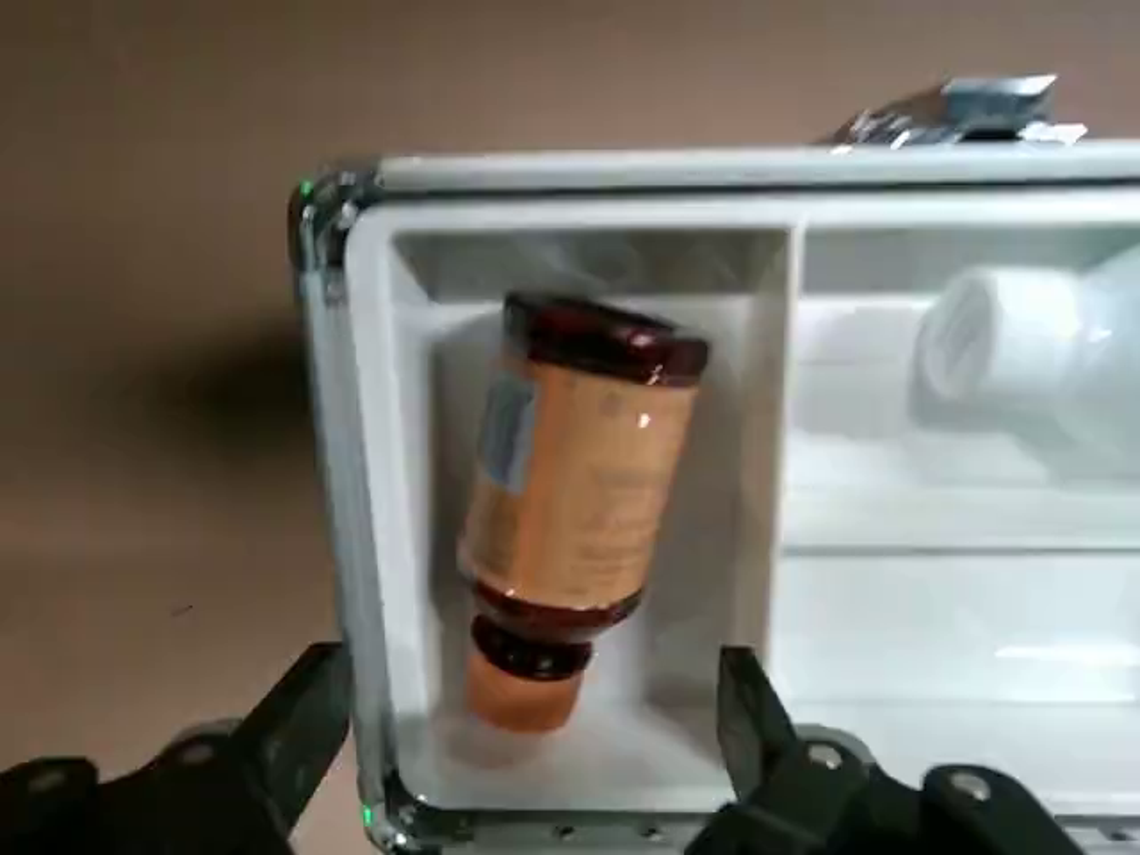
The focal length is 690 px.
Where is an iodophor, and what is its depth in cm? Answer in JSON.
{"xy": [581, 481], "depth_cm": 13.5}
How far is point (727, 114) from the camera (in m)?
0.23
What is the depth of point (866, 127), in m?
0.14
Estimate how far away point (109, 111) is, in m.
0.23
